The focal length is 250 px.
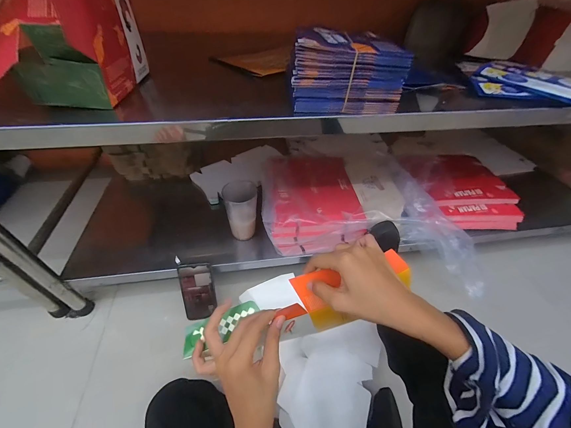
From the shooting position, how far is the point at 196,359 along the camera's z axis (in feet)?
0.906

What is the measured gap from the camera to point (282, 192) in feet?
2.207

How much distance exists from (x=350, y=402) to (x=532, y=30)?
0.880m

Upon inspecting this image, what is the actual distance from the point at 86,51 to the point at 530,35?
864 mm

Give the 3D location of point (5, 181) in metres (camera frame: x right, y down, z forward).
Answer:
(-1.054, -0.122, 0.927)

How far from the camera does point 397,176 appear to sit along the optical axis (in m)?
0.748

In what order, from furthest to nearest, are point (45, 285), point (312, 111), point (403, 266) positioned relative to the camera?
point (45, 285) → point (312, 111) → point (403, 266)

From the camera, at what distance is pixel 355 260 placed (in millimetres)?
250

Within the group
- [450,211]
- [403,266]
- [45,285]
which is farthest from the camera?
[450,211]

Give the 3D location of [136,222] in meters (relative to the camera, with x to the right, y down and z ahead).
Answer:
(-0.419, 0.023, 0.696)

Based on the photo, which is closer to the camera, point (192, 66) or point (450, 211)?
point (192, 66)

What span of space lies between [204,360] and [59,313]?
1.932 ft

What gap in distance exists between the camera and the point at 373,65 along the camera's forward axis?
13.94 inches

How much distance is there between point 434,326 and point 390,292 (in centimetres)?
4.7

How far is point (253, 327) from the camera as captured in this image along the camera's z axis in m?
0.258

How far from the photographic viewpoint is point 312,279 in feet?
0.938

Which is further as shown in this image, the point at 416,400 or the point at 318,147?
the point at 318,147

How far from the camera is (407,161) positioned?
1047 millimetres

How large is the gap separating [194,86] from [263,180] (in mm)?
299

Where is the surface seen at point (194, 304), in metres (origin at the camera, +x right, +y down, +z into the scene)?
(-0.227, 0.224, 0.617)

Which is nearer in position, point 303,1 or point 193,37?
point 193,37

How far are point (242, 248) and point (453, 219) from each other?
876 mm

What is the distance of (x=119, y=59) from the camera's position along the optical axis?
0.368 meters
